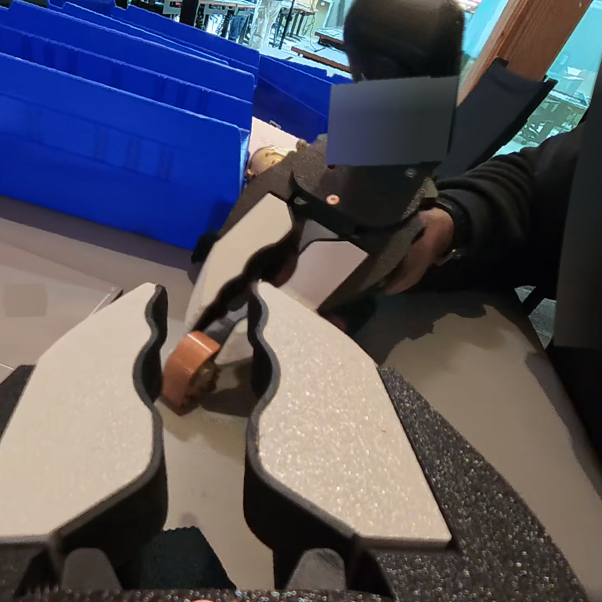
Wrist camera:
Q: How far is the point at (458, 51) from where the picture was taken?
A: Roughly 197 mm
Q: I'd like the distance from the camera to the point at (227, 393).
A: Roughly 239 mm
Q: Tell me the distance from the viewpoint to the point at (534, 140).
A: Roughly 4125 mm
